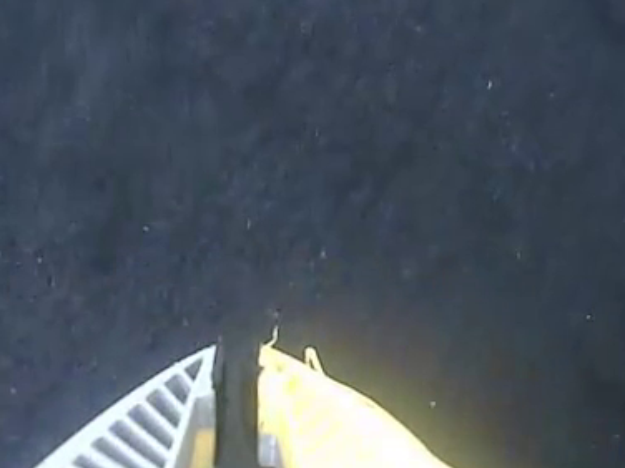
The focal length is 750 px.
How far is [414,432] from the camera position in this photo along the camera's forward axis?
168 mm

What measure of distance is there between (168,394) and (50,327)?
2.17 inches

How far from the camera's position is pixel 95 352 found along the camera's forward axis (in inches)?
6.38

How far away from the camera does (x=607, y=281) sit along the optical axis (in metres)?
0.19

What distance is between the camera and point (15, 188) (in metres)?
0.17

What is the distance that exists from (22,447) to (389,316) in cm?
8.4

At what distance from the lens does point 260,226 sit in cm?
17.9

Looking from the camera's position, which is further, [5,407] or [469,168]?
[469,168]

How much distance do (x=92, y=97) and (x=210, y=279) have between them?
5.3 cm

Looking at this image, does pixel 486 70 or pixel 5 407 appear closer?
pixel 5 407

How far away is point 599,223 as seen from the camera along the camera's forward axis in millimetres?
195

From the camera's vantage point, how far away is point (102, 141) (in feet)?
0.59

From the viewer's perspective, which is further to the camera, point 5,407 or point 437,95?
point 437,95

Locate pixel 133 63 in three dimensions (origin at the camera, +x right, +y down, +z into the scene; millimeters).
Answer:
(-44, -42, 187)

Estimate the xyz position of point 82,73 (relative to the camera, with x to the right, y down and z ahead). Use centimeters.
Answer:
(-5.5, -3.8, 18.4)

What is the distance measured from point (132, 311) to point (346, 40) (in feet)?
0.30

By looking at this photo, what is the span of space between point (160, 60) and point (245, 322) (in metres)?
0.07

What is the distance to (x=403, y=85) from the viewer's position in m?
0.20

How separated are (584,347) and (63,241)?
0.408 feet

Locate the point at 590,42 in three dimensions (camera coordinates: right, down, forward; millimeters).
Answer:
(78, -54, 215)

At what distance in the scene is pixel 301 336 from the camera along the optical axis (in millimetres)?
171
